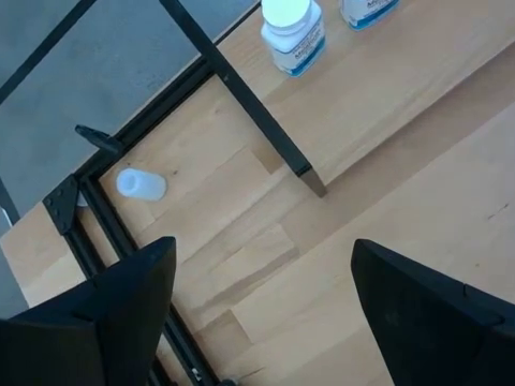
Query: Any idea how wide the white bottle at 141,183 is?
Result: 31 millimeters wide.
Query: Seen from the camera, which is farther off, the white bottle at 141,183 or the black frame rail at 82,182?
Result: The black frame rail is farther.
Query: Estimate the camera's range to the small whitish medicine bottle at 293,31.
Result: That's 285 millimeters.
